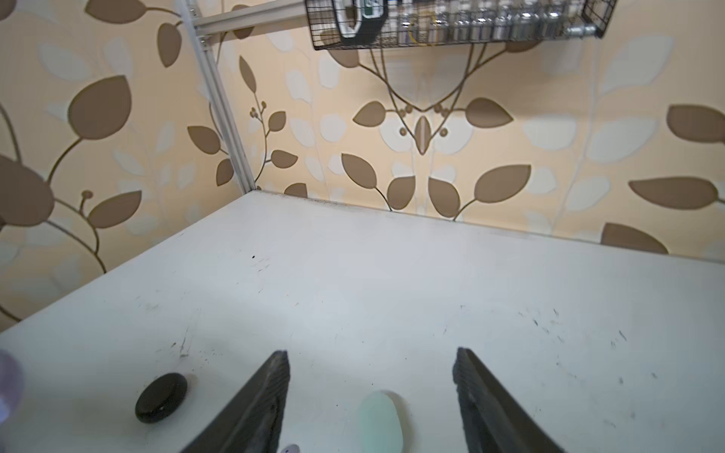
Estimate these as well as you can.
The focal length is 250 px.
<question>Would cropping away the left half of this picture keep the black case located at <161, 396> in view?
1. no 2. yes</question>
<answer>1</answer>
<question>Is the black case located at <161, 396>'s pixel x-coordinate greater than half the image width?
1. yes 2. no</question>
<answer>2</answer>
